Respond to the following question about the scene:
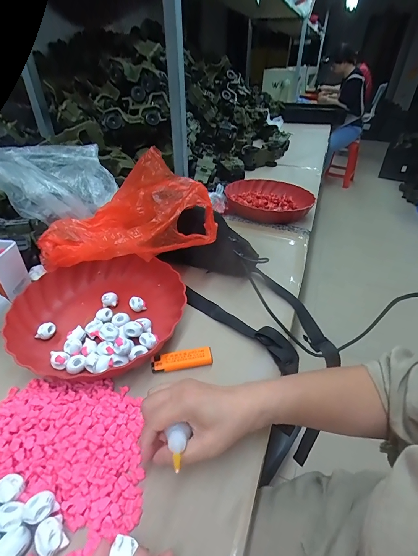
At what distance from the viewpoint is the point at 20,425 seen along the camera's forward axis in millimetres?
303

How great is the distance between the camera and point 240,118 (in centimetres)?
129.7

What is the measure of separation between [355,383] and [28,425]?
0.354 m

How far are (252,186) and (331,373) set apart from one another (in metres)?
0.685

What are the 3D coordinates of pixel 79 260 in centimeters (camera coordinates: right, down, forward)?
(-20.5, -2.8, 46.1)

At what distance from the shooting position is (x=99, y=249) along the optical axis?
444 millimetres

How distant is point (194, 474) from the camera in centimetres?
29.4

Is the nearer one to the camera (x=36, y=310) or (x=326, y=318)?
(x=36, y=310)

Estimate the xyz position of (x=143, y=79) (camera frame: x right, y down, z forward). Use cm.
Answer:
(-20.5, -62.3, 91.5)

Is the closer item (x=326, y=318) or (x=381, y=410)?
(x=381, y=410)

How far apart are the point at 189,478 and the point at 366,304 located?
200.8 centimetres

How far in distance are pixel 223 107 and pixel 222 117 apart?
41 millimetres

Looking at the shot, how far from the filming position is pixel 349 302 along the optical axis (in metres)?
1.983

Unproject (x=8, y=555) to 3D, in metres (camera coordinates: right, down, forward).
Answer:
(-0.160, 0.222, 0.232)

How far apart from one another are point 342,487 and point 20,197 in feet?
2.252

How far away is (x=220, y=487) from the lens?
28.8cm

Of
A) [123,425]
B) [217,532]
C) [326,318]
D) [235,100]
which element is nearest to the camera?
[217,532]

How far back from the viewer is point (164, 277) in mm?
512

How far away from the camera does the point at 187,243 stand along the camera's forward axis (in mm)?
462

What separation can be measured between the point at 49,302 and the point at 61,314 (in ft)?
0.098

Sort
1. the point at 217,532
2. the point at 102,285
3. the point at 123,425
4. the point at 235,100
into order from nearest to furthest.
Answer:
the point at 217,532 < the point at 123,425 < the point at 102,285 < the point at 235,100

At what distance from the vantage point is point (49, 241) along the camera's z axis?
47.4 cm
